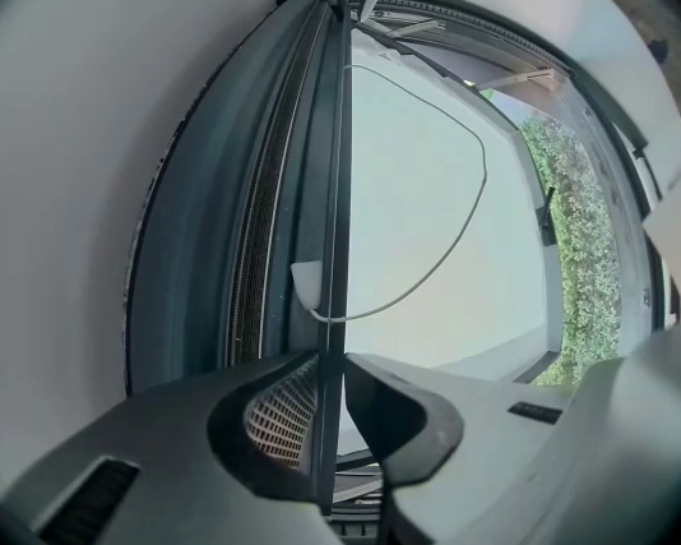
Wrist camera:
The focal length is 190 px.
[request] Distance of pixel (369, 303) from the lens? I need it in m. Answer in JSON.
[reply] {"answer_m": 0.235}
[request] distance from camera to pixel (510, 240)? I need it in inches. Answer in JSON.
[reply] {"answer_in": 14.6}
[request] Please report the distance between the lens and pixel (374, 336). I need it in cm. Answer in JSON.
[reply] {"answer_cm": 23.4}
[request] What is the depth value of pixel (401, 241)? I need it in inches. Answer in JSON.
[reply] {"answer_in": 10.2}
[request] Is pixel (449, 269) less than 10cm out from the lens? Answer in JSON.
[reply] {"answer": false}
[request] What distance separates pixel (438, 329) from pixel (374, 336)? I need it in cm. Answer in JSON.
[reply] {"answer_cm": 9.6}
